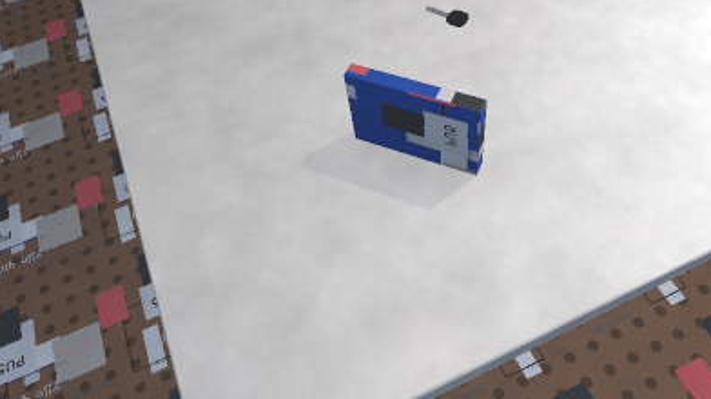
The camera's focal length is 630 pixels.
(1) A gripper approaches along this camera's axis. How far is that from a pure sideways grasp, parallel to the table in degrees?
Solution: around 57°
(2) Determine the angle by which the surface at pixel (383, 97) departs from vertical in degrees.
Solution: around 0°
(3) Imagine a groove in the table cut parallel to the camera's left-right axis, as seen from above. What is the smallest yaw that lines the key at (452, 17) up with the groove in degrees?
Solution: around 34°
